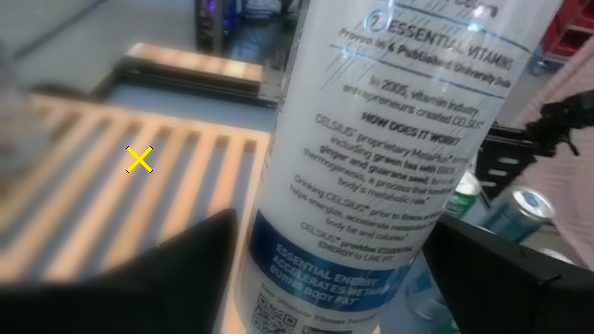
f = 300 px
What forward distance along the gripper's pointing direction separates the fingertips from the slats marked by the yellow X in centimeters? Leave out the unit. 13.8
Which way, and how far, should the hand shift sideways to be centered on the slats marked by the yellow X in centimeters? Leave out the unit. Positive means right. -14.3
